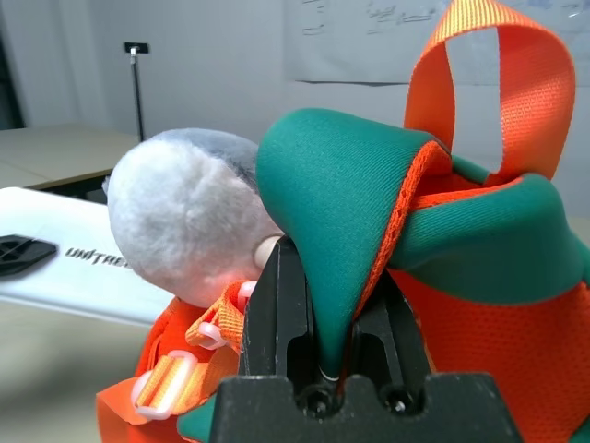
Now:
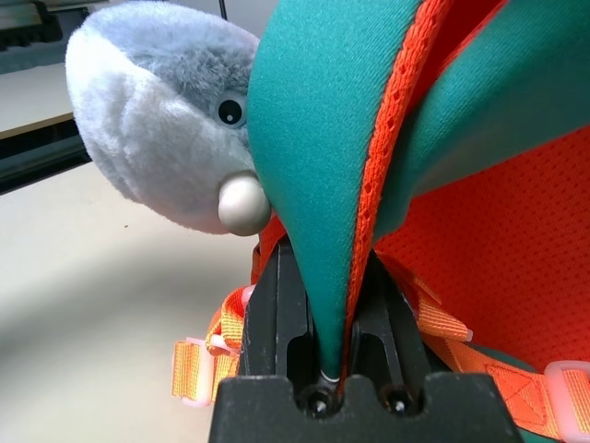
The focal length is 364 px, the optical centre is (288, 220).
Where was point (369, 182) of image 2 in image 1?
moved
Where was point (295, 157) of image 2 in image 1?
moved
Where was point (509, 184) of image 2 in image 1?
hidden
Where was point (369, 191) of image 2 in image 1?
moved
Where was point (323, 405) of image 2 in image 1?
on the gripper
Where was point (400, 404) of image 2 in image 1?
on the gripper
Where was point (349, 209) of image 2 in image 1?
moved
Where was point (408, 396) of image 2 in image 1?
on the gripper
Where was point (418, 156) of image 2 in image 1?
moved
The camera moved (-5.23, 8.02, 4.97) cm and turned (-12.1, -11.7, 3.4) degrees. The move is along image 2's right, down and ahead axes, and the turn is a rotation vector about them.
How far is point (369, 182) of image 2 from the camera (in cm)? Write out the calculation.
In image 1: it moved, so can't triangulate
Depth by eye ≈ 6.7 cm
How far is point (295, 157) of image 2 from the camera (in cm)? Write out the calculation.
In image 1: it moved, so can't triangulate
Depth by eye ≈ 7.5 cm
